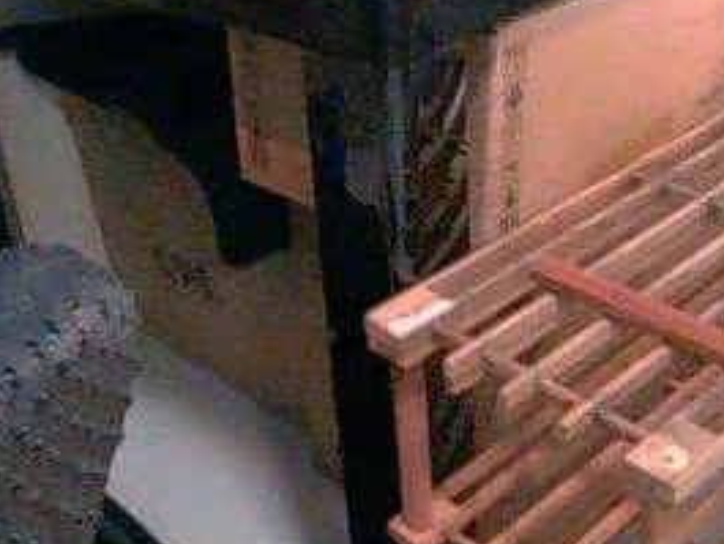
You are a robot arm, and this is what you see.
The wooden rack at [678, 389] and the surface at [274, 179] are 0.429 metres apart.
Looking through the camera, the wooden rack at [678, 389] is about 0.652 metres away.
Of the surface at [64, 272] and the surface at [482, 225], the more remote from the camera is the surface at [482, 225].
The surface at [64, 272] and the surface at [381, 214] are 0.642 metres apart.
